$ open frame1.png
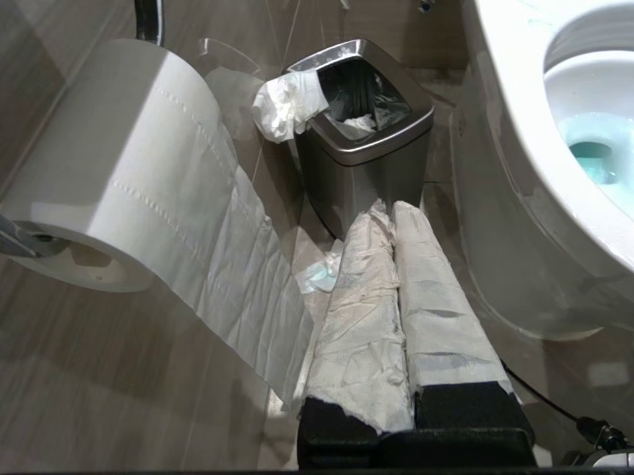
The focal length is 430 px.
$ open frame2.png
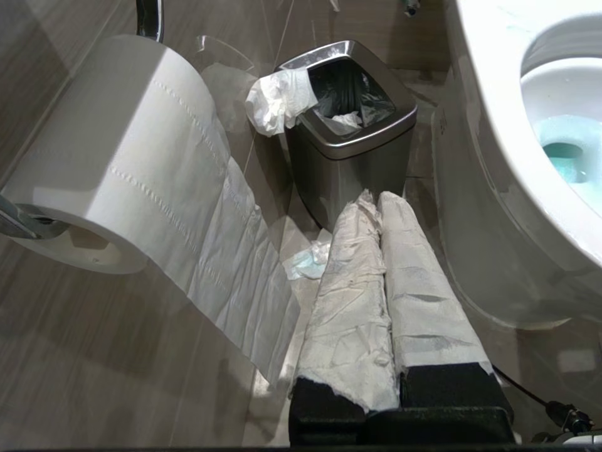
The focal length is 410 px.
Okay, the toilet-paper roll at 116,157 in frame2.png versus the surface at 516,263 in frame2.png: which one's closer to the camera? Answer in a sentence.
The closer one is the toilet-paper roll at 116,157 in frame2.png.
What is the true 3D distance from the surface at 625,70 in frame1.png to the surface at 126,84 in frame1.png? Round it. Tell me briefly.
Just about 64 centimetres.
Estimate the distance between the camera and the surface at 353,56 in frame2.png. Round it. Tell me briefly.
72 centimetres or so.
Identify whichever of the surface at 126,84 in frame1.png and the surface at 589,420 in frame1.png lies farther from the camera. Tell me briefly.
Probably the surface at 589,420 in frame1.png.
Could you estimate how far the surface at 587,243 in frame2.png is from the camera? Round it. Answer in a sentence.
The surface at 587,243 in frame2.png sits about 34 centimetres away.
